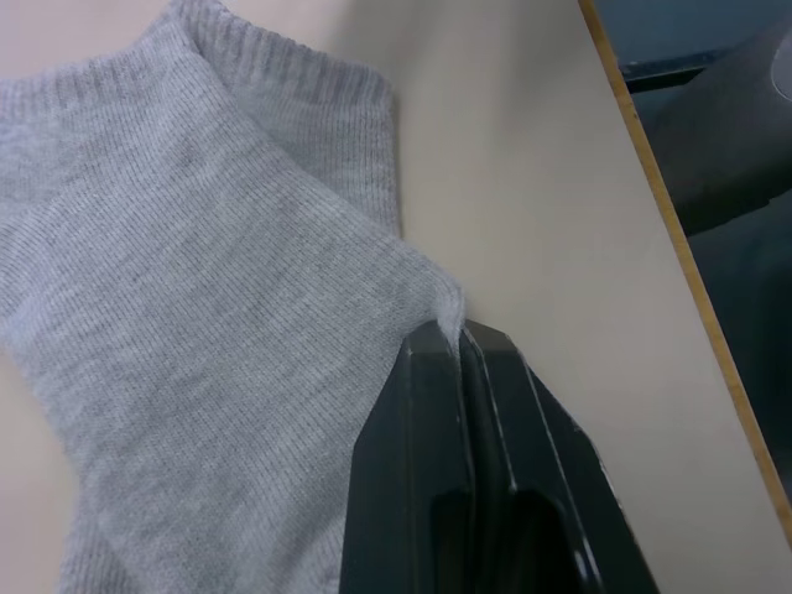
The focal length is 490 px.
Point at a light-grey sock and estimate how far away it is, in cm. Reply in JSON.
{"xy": [210, 312], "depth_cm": 9.7}
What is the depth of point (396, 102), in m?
0.133
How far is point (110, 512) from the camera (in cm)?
8.5
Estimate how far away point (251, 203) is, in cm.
10.2
